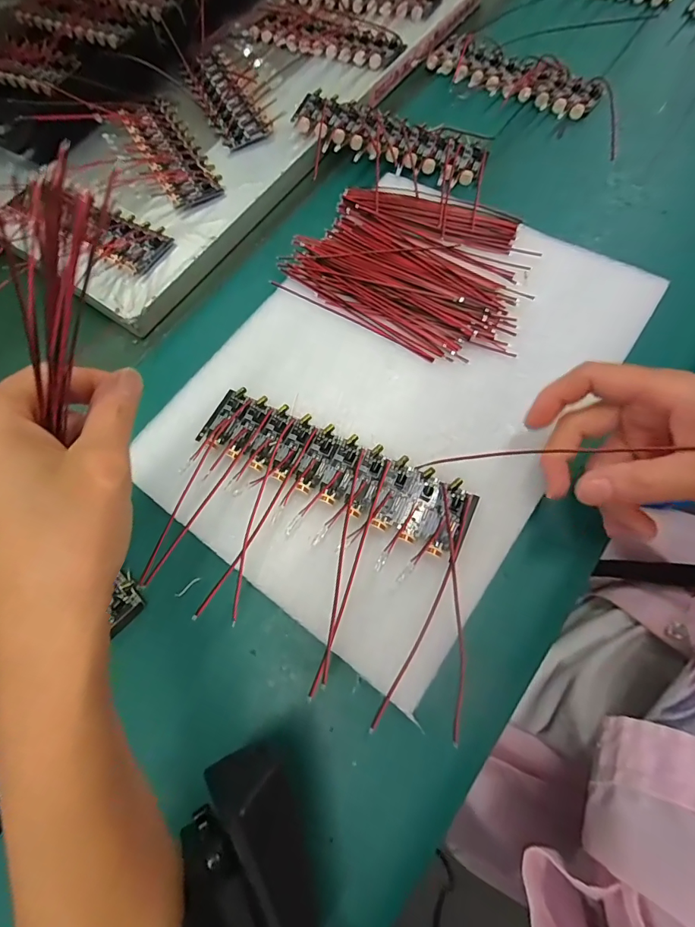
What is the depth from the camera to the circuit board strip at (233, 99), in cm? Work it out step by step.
Opposite edges: (205, 49), (257, 143)
True size across the line of sight ≈ 10.0 cm
Size in the image = √((257 - 205)² + (143 - 49)²) = 107 px
Focal length ≈ 440 px
Distance from the camera = focal length · true size / size in the image = 440 · 10.0 / 107 = 41.1 cm
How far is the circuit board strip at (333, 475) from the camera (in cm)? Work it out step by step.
Opposite edges: (207, 420), (468, 530)
True size across the line of sight ≈ 16.7 cm
Size in the image = √((468 - 207)² + (530 - 420)²) = 283 px
Distance from the camera = focal length · true size / size in the image = 440 · 16.7 / 283 = 26.0 cm
